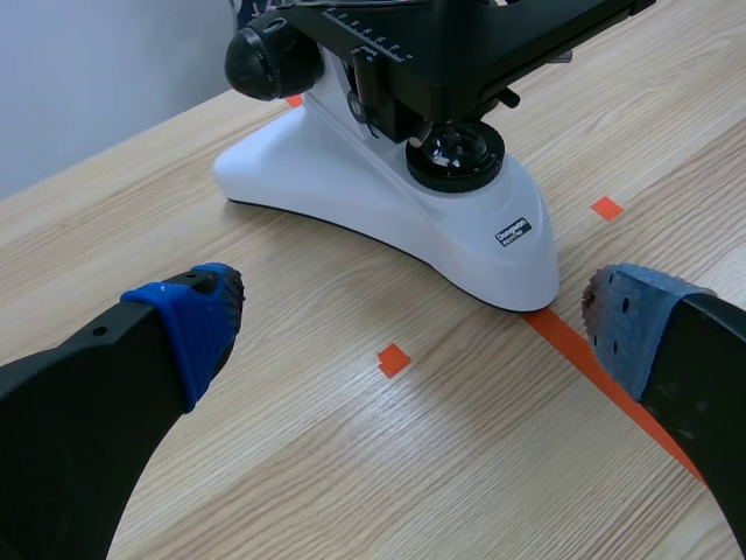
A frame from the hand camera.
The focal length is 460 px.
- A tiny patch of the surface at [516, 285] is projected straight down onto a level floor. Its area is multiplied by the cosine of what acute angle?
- approximately 66°
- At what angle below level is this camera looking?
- approximately 55°
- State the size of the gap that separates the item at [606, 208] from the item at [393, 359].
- approximately 19.5 cm
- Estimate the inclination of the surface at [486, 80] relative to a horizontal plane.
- approximately 84°
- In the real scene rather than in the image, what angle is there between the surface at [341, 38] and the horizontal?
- approximately 77°
